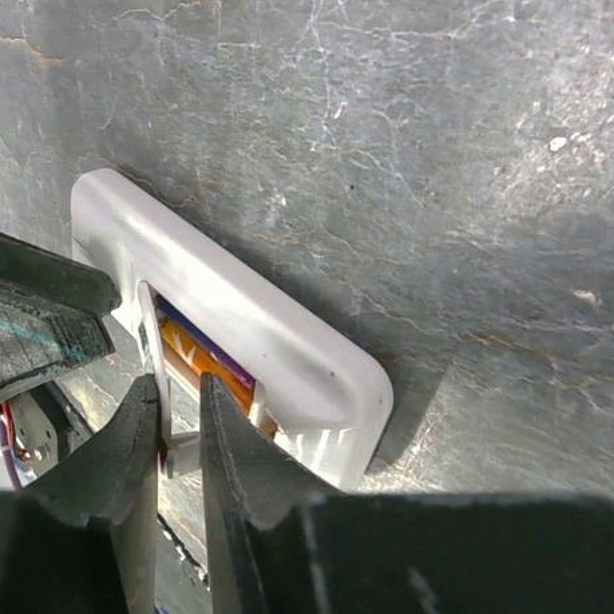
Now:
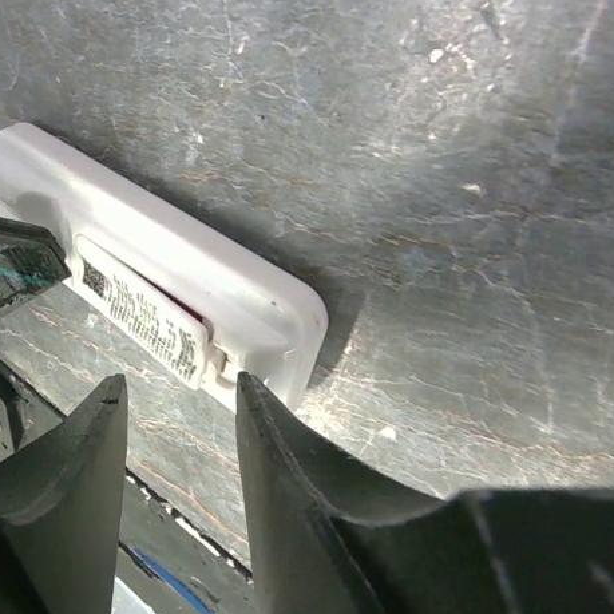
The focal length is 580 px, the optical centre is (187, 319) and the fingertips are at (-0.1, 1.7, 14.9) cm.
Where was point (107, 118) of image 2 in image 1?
[192, 168]
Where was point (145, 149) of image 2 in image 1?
[225, 203]
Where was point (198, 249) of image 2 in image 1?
[263, 311]
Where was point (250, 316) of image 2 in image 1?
[305, 384]
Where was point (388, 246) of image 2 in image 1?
[476, 345]
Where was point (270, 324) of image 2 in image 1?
[326, 396]
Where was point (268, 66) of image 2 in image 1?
[364, 134]
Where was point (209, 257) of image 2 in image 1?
[273, 320]
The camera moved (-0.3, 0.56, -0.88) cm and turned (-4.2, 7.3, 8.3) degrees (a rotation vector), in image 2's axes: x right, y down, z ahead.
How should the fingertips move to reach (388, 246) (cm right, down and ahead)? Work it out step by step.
Match in image 1: (476, 345)
Lens distortion: small
Corrected for the turn = (476, 345) rotated by (4.2, -7.3, -8.3) degrees = (387, 268)
Parallax in y = 268 - 246 = 22 px
Pixels from centre = 268 - 319 = -51 px
Depth = (focal length * move down - pixels from centre * move ahead) / parallax = (580 * 0.56 - (-51) * (-0.88)) / 22 = (324.8 - 44.88) / 22 = 279.92 / 22 = 12.7 cm
Right of the camera = (x - centre x) * depth / focal length = (388 - 187) * 12.7 / 580 = 4.4 cm
Down from the camera = (y - centre y) * depth / focal length = (246 - 319) * 12.7 / 580 = -1.6 cm
Offset = (right, down, depth) - fingertips = (4.4, -1.6, 12.7) - (-0.1, 1.7, 14.9) = (4.5, -3.3, -2.2) cm
Between the fingers? no
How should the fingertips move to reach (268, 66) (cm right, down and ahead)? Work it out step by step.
Match in image 1: (364, 134)
Lens distortion: small
Corrected for the turn = (364, 134) rotated by (4.2, -7.3, -8.3) degrees = (259, 73)
Parallax in x = 259 - 268 = -9 px, too small to triangulate
Depth by eye ~ 13.0 cm
Right of the camera = (x - centre x) * depth / focal length = (268 - 187) * 13.0 / 580 = 1.8 cm
Down from the camera = (y - centre y) * depth / focal length = (66 - 319) * 13.0 / 580 = -5.7 cm
Offset = (right, down, depth) - fingertips = (1.8, -5.7, 13.0) - (-0.1, 1.7, 14.9) = (1.9, -7.4, -1.9) cm
Between the fingers? no
